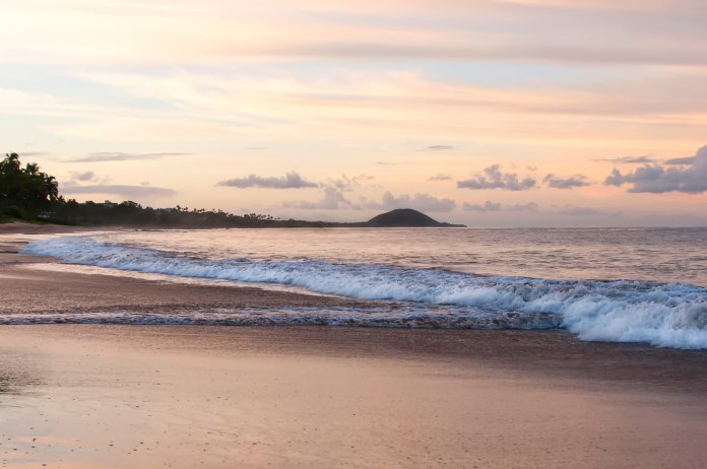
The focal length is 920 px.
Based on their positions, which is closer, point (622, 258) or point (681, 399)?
point (681, 399)

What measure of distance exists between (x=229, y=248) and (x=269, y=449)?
191 ft

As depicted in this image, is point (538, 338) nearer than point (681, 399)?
No

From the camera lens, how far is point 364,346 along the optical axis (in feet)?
52.6

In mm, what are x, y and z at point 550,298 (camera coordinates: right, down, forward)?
(4892, 1604, 22853)

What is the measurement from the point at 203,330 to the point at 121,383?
6674 millimetres

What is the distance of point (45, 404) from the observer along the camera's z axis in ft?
32.1

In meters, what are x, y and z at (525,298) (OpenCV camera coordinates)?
(4.41, 1.65, 23.51)

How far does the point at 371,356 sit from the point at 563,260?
1420 inches

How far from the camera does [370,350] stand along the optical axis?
15.5 metres

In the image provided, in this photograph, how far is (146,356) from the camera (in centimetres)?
1379

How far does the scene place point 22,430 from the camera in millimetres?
8512

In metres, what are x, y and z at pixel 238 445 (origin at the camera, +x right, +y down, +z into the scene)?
(-1.01, 1.85, 8.24)

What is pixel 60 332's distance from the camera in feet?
54.9

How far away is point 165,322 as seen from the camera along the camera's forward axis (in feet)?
62.9

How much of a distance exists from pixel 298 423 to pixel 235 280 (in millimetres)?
24578

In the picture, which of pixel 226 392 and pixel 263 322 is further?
pixel 263 322

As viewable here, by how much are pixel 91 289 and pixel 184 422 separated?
19.1m

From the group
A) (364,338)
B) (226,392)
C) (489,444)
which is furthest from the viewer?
(364,338)

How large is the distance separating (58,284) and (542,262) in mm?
25347

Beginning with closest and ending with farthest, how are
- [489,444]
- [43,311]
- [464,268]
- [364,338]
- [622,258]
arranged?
[489,444] → [364,338] → [43,311] → [464,268] → [622,258]

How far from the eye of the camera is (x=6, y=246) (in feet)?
206

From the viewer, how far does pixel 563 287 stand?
2443 centimetres
